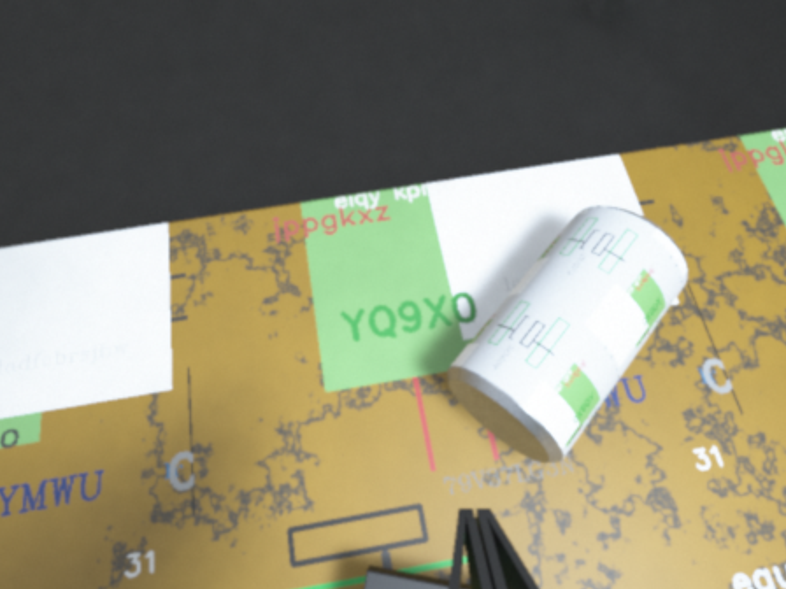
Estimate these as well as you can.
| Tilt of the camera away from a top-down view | 20 deg |
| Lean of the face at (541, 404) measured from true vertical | 74 deg |
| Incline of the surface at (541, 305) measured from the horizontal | 31 deg |
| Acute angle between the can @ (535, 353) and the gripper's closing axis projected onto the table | 50 deg |
